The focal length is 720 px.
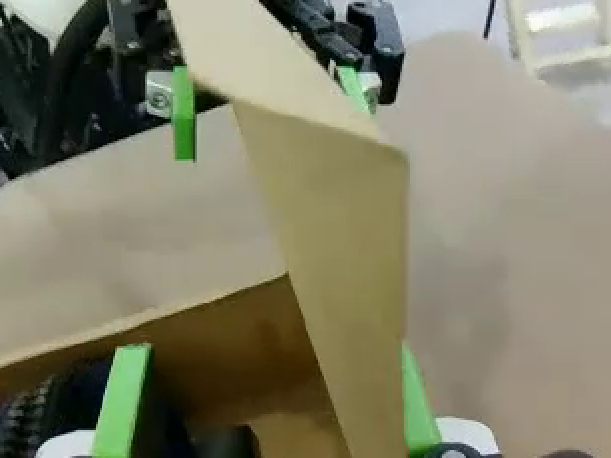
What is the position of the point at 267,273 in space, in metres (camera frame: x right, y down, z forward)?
(-0.019, 0.023, 0.374)

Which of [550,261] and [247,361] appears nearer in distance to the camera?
[247,361]

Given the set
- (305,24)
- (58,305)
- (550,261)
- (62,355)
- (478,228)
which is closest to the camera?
(305,24)

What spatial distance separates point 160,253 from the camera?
0.58m

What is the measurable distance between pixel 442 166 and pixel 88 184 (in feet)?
1.22

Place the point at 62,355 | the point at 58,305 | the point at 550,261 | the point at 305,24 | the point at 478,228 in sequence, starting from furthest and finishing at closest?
the point at 58,305, the point at 478,228, the point at 550,261, the point at 62,355, the point at 305,24

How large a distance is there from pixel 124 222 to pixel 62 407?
1.140 feet

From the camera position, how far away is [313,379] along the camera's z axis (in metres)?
0.41

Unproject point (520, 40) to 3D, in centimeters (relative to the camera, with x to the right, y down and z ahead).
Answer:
(80.1, -68.0, 251.8)

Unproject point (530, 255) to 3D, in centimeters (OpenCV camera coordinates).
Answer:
(14.8, 1.9, 45.8)

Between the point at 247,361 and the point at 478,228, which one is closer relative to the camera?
the point at 247,361

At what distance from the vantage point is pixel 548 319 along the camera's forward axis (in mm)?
407

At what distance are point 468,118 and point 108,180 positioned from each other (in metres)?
0.37

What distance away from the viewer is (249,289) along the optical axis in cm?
37.1

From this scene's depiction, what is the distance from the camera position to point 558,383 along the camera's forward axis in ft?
1.20

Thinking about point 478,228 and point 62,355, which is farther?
point 478,228

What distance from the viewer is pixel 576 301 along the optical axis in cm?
41.2

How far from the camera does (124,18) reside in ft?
1.02

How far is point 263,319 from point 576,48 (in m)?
2.46

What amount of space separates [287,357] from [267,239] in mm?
168

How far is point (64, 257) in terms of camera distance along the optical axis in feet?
2.03

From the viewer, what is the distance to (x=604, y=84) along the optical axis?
2375 millimetres

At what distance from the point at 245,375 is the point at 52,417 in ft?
0.42
